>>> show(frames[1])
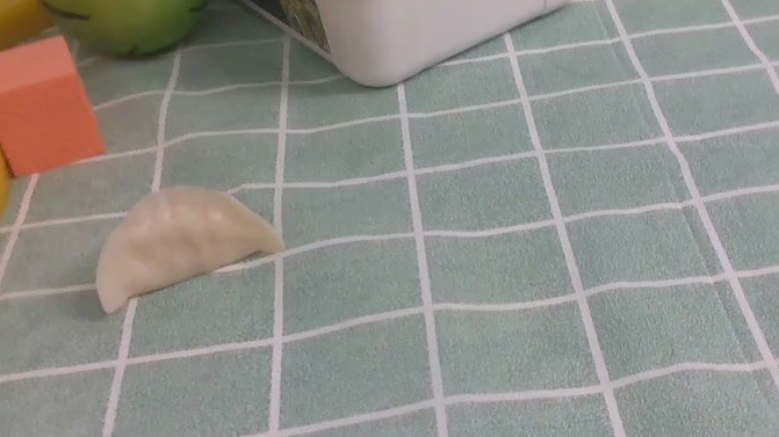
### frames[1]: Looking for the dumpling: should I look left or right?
left

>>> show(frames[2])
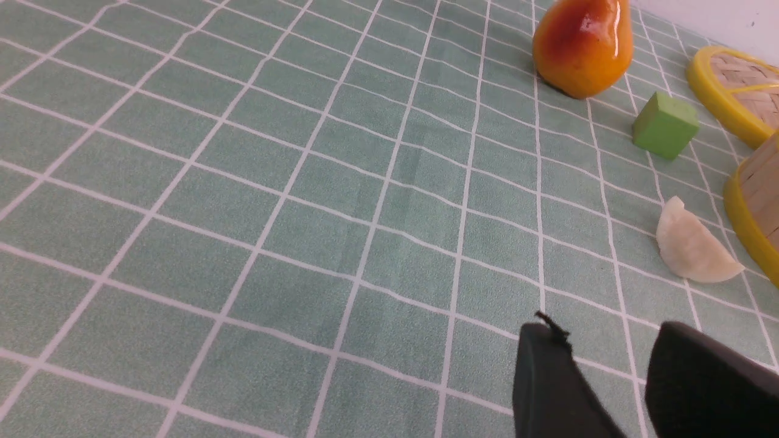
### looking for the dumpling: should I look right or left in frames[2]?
right

